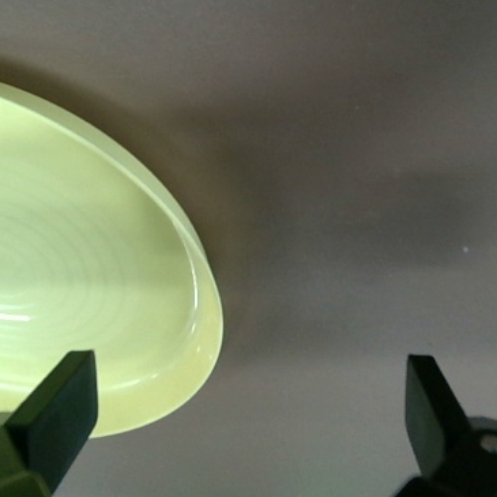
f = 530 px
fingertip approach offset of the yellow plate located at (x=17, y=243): 3.7 centimetres
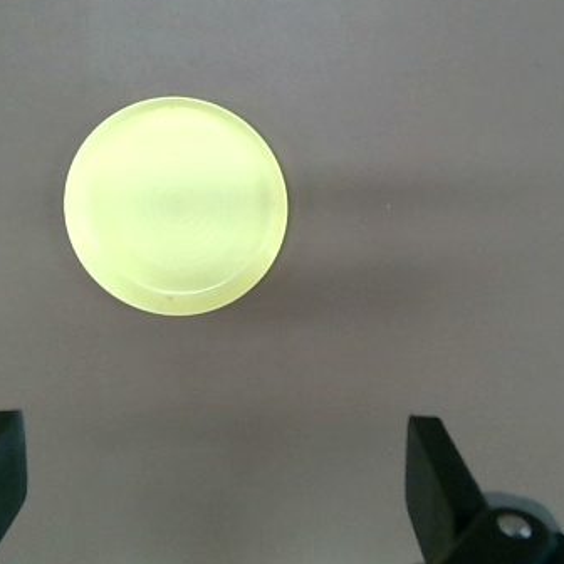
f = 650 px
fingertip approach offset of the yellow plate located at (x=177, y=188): 39.7 centimetres
